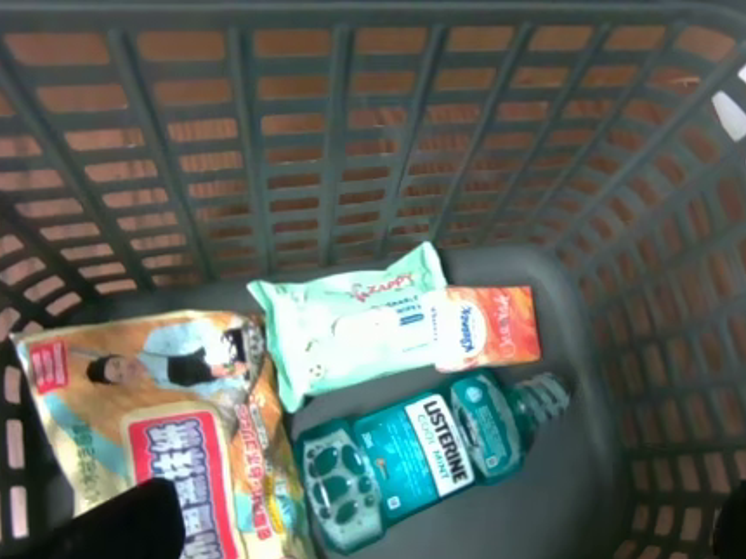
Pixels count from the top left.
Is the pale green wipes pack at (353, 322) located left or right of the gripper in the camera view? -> left
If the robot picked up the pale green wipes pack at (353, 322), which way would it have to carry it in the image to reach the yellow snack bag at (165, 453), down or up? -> down
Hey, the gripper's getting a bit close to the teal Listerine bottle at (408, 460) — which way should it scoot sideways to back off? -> right
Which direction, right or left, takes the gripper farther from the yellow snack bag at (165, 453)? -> right
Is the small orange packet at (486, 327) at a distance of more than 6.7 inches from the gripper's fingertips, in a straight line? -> yes
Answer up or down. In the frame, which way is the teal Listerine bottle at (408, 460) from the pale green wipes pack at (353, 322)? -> down
